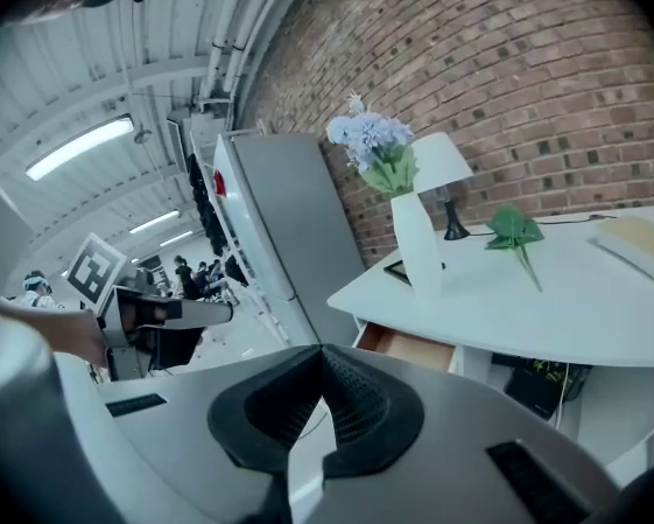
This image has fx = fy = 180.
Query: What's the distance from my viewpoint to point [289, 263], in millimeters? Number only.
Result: 833
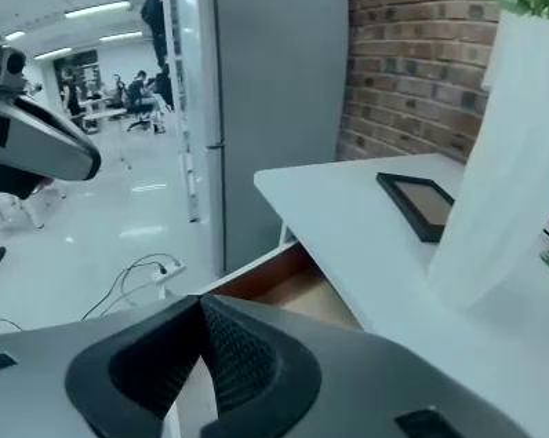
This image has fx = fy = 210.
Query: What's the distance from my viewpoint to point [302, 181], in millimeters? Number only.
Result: 341
